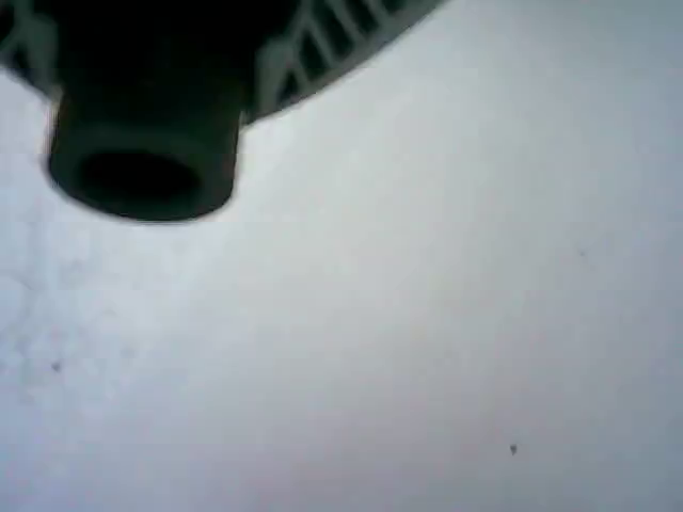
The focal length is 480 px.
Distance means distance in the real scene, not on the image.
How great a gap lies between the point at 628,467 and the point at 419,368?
0.138m

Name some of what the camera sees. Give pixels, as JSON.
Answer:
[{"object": "black sleeve", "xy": [144, 160]}]

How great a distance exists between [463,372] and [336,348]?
7.4 cm

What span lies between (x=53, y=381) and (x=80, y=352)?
0.020m

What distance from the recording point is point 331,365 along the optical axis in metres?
0.268

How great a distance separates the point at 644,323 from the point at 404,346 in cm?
14.6

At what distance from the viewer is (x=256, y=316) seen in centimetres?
26.6

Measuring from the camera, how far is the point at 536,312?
0.281 meters

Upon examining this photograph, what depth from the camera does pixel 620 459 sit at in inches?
11.14

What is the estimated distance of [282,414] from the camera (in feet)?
0.868

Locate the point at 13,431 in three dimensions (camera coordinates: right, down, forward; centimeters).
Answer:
(-17.5, 9.1, 24.9)

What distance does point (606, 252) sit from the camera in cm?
28.8

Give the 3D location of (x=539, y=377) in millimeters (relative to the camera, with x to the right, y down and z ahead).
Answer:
(109, 70, 280)

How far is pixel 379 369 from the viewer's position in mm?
270

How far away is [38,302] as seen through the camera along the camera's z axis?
0.253 metres
